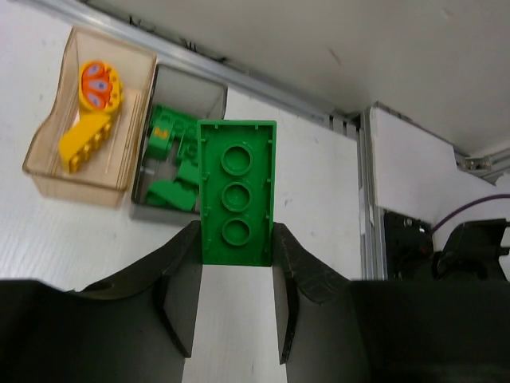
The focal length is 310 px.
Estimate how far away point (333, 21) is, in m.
0.433
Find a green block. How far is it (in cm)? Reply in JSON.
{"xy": [236, 149], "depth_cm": 13.3}
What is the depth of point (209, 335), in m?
0.320
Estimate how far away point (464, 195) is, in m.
0.608
